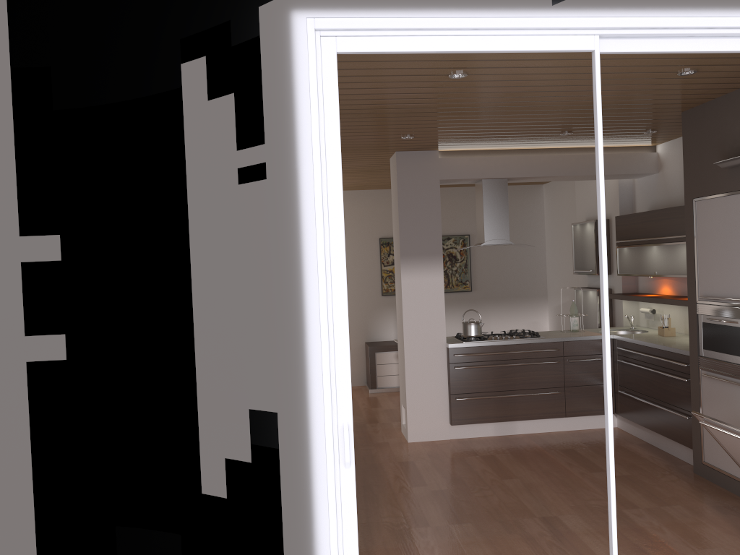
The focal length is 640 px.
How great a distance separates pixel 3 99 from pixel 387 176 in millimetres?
5542

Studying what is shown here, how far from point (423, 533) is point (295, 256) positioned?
2348mm

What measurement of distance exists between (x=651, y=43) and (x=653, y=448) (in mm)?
3955

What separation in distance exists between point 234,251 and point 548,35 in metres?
1.48

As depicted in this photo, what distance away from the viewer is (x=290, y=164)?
94.2 inches

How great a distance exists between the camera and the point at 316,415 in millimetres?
2416

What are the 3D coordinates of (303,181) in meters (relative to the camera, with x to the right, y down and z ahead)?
(-0.25, -0.36, 2.40)

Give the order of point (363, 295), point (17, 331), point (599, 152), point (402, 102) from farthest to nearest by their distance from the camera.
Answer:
point (363, 295)
point (402, 102)
point (599, 152)
point (17, 331)

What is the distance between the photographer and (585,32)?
253cm

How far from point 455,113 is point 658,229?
2.38 metres

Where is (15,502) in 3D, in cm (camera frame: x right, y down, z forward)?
(-128, 81, 231)

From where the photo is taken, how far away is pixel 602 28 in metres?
2.53

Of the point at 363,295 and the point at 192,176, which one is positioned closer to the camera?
the point at 192,176

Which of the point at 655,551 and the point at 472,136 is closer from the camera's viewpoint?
the point at 655,551

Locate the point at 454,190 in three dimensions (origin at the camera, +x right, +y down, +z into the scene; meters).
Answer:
(1.19, -1.22, 8.96)

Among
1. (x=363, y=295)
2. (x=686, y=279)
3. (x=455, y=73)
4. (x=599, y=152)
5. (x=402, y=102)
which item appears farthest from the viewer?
(x=363, y=295)

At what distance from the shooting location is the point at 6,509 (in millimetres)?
2304

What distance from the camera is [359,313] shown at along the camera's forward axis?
884cm

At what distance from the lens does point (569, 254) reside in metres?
8.31

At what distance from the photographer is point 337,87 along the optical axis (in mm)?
2435

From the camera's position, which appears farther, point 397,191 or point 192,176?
point 397,191

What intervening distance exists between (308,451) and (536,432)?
164 inches

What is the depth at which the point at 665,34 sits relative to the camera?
2.57 meters
